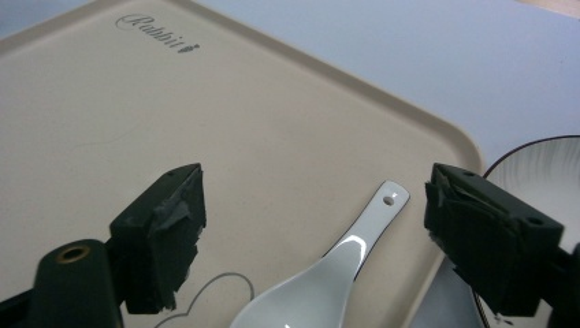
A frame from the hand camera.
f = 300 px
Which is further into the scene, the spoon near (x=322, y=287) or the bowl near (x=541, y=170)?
the bowl
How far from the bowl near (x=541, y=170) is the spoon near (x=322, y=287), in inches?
roughly 5.7in
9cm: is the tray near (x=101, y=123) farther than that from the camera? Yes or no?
yes
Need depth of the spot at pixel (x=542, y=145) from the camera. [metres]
roughly 0.169m
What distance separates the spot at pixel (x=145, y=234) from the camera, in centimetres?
roughly 6.4cm
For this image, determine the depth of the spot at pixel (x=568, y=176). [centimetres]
roughly 17.6cm
